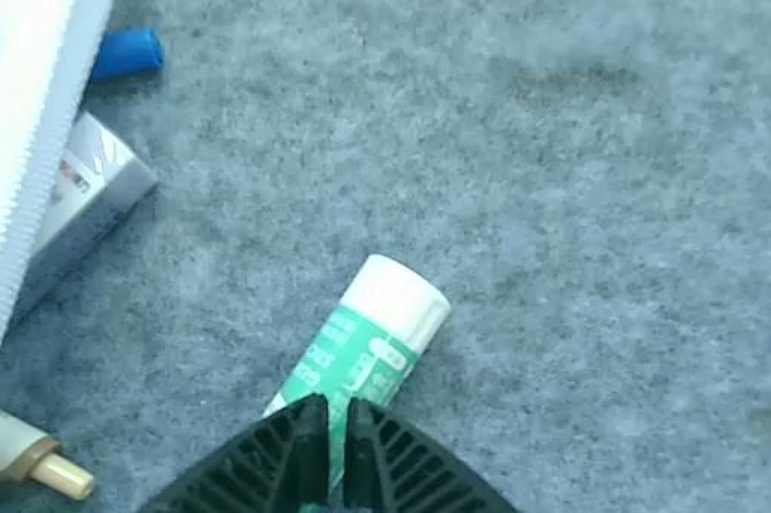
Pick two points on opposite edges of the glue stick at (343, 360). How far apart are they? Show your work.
Actual span: about 1.9 cm
Edges: (313, 340), (394, 394)
Apparent span = sqrt((394 - 313)^2 + (394 - 340)^2) = 97 px
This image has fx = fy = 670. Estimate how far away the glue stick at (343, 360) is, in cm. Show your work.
Depth = focal length * actual span / apparent span = 670 * 1.9 / 97 = 13.1 cm
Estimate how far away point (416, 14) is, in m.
0.160
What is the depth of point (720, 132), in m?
0.151
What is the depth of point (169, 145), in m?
0.155
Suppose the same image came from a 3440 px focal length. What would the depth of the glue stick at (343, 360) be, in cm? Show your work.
Depth = focal length * actual span / apparent span = 3440 * 1.9 / 97 = 67.4 cm
